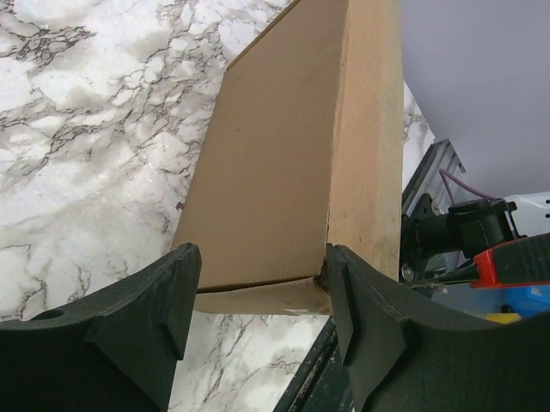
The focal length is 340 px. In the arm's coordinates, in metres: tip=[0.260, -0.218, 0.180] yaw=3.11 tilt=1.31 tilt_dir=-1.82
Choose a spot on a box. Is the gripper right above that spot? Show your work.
Box: pixel (298, 169)
Spot straight below the gripper: (141, 289)
Gap right in the picture ≈ 0.028 m
Gap up in the picture ≈ 0.053 m
Picture right, in the arm's axes = (cos(yaw), sin(yaw)) = (cos(3.11), sin(3.11)) = (-1.000, 0.032)
Picture up, in the arm's axes = (-sin(yaw), cos(yaw)) = (-0.032, -1.000)
Move = gap right × picture right + gap up × picture up = 0.028 × (-1.000, 0.032) + 0.053 × (-0.032, -1.000) = (-0.030, -0.052) m
Goal = tip + move = (0.260, -0.218) + (-0.030, -0.052) = (0.230, -0.270) m
Distance to move = √((-0.030)² + (-0.052)²) = 0.060 m
Lined up (within 0.02 m)? 0.060 ≥ 0.02, so no
